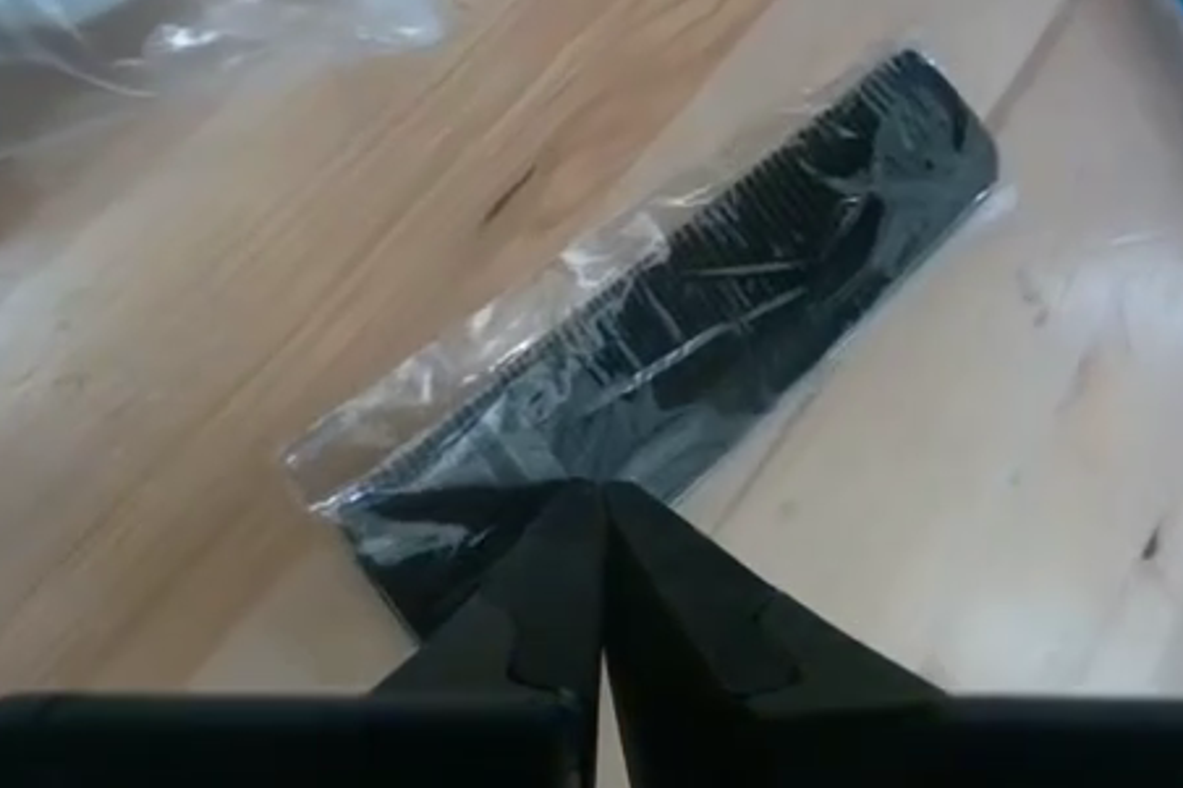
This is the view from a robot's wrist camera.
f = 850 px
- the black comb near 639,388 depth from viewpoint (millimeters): 118
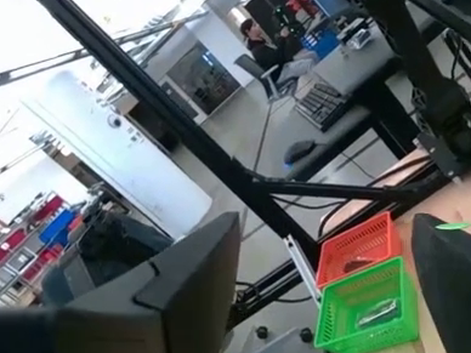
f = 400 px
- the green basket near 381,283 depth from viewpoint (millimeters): 618
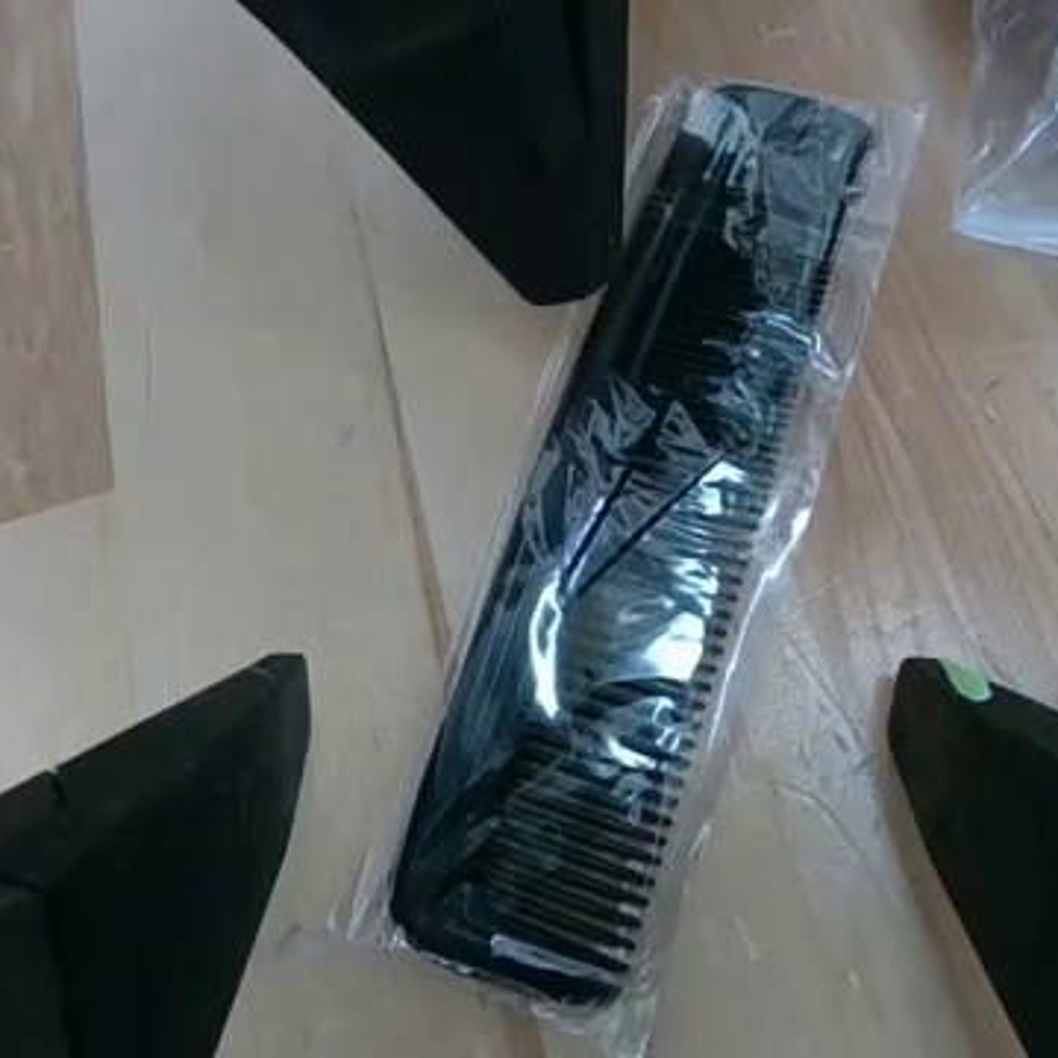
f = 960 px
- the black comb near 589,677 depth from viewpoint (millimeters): 117
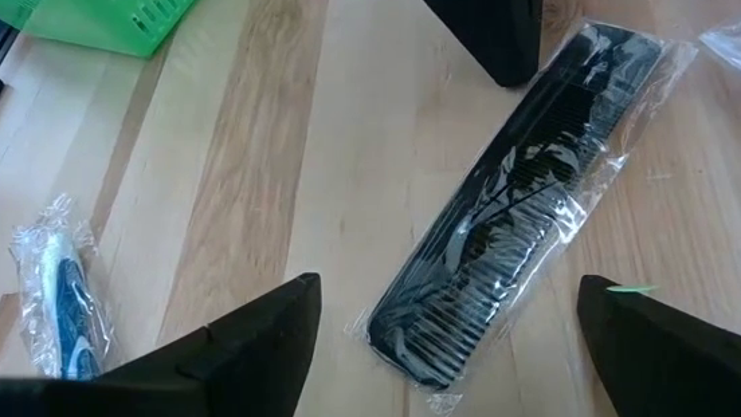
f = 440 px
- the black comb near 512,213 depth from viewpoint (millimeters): 127
